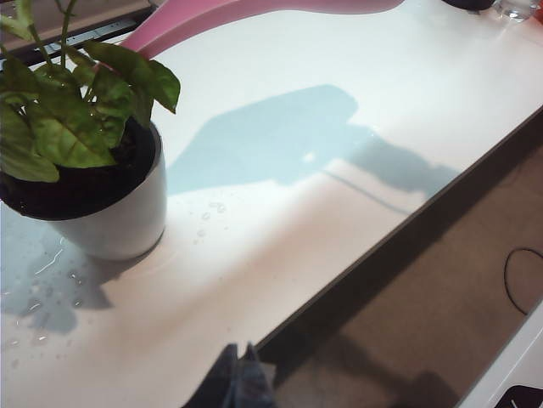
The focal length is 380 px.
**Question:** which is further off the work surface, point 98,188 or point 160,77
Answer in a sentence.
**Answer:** The one that's higher is point 160,77.

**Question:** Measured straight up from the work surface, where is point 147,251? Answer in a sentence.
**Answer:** Measured up from the work surface, point 147,251 is at 0.0 cm.

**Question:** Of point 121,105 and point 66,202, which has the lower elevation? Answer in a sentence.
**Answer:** Of point 121,105 and point 66,202, point 66,202 is lower.

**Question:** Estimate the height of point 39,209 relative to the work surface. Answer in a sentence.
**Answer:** Relative to the work surface, the height of point 39,209 is 12.6 cm.

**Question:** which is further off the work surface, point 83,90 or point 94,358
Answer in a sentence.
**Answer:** The one that's higher is point 83,90.

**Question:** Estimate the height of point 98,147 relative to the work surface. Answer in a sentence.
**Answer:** Point 98,147 is 20.4 cm above the work surface.

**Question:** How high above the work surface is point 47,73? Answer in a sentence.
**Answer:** Relative to the work surface, the height of point 47,73 is 21.7 cm.

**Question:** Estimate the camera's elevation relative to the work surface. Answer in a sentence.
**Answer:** The lens's height over the work surface is 38.6 cm.

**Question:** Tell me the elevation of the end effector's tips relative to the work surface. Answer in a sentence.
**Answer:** The fingertips are 28.7 cm off the work surface.

